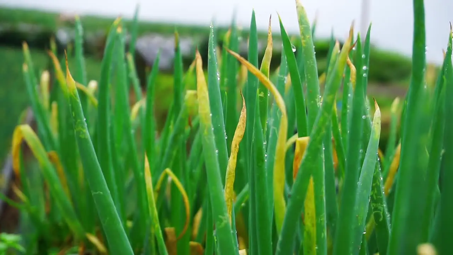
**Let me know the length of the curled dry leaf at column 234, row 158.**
12.6 centimeters

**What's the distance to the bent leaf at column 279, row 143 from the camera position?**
45.7 centimeters

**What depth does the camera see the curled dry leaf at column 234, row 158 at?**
49.5 centimeters

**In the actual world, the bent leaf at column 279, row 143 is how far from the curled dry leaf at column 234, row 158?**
5.7 centimeters

